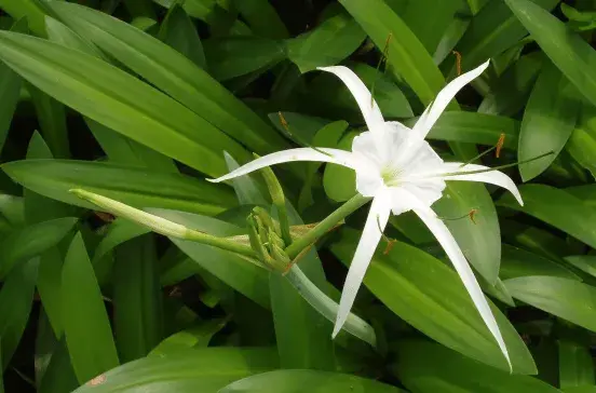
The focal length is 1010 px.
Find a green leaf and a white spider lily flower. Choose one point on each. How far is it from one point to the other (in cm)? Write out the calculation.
Green leaf: at (300, 315), depth ≈ 63.2 cm
White spider lily flower: at (397, 183), depth ≈ 47.6 cm
Offset across the image ≈ 9.3 cm
Depth offset = 63.2 − 47.6 = 15.6 cm
Distance = √(offset across the image² + depth offset²) = √(9.3² + 15.6²) = 18.2 cm
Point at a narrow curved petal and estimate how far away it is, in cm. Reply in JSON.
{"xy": [461, 271], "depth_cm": 45.9}
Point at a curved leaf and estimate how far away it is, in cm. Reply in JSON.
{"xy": [85, 316], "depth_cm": 67.1}
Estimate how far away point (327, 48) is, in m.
0.742
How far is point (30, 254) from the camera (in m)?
0.687
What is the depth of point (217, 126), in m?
0.749
